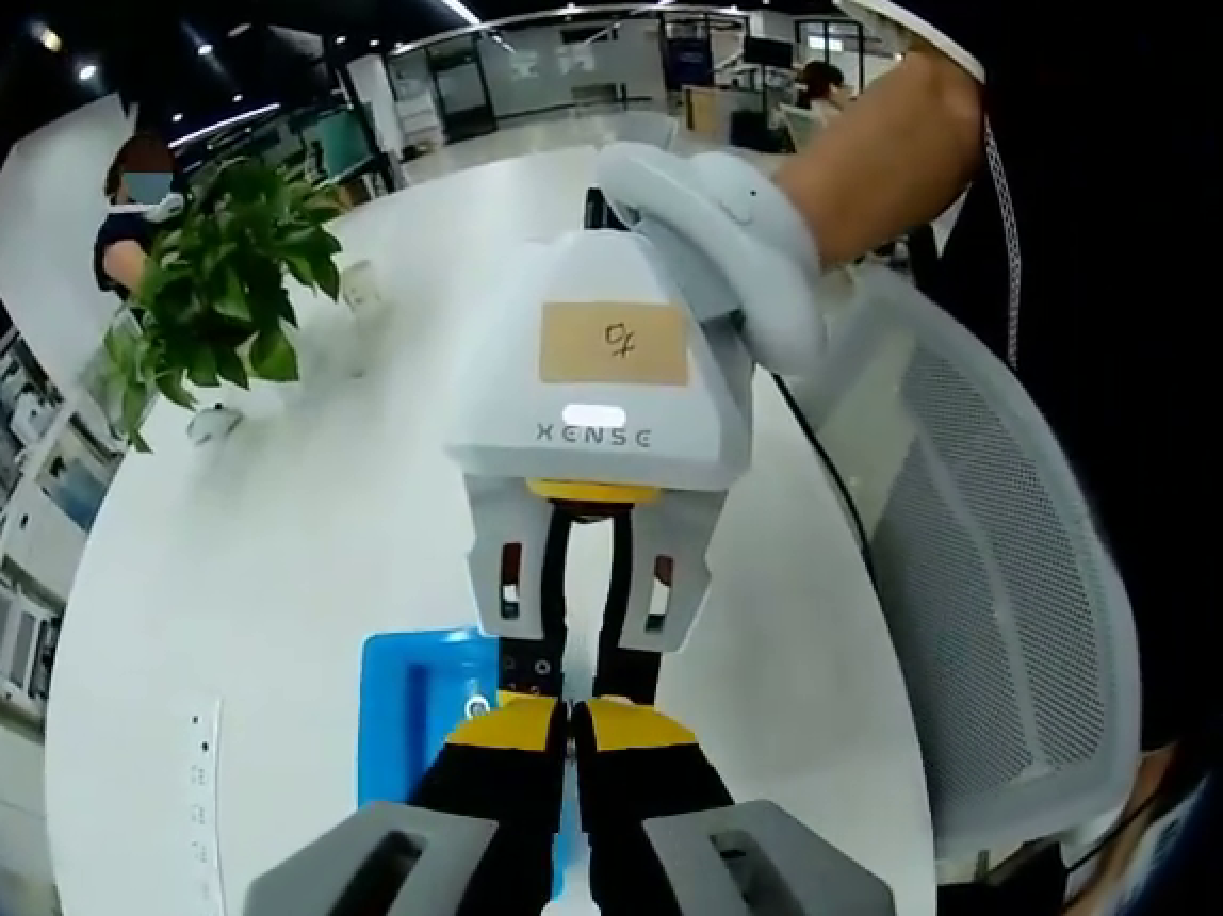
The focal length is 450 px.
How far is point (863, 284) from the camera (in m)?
0.286
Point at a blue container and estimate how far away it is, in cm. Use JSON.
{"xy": [422, 680], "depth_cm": 29.4}
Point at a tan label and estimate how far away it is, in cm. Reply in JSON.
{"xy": [593, 344], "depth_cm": 7.6}
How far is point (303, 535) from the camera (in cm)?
39.5
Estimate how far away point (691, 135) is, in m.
3.739
